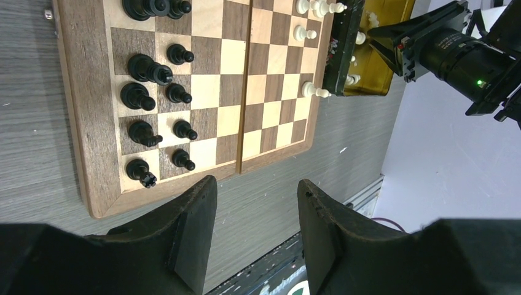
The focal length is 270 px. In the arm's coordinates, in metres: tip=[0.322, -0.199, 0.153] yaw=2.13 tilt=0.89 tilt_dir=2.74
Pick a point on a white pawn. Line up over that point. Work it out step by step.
White pawn: at (301, 34)
Spot straight below the gripper: (161, 132)
Offset right in the picture ≈ 0.175 m
Offset up in the picture ≈ 0.076 m
Picture right, in the arm's axes = (cos(yaw), sin(yaw)) = (cos(2.13), sin(2.13)) = (-0.531, 0.848)
Picture up, in the arm's axes = (-sin(yaw), cos(yaw)) = (-0.848, -0.531)
Move = offset right × picture right + offset up × picture up = 0.175 × (-0.531, 0.848) + 0.076 × (-0.848, -0.531) = (-0.157, 0.108) m
New position = tip + move = (0.322, -0.199) + (-0.157, 0.108) = (0.165, -0.091) m
Distance to move = √((-0.157)² + 0.108²) = 0.191 m
Lined up before the move (within 0.02 m)? 0.191 ≥ 0.02, so no
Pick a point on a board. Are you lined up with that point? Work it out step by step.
Board: at (102, 37)
Spot straight below the gripper: (161, 132)
Offset right in the picture ≈ -0.031 m
Offset up in the picture ≈ 0.075 m
Picture right, in the arm's axes = (cos(yaw), sin(yaw)) = (cos(2.13), sin(2.13)) = (-0.531, 0.848)
Picture up, in the arm's axes = (-sin(yaw), cos(yaw)) = (-0.848, -0.531)
Move = offset right × picture right + offset up × picture up = -0.031 × (-0.531, 0.848) + 0.075 × (-0.848, -0.531) = (-0.047, -0.066) m
New position = tip + move = (0.322, -0.199) + (-0.047, -0.066) = (0.275, -0.265) m
Distance to move = √((-0.047)² + (-0.066)²) = 0.081 m
Lined up (within 0.02 m)? 0.081 ≥ 0.02, so no
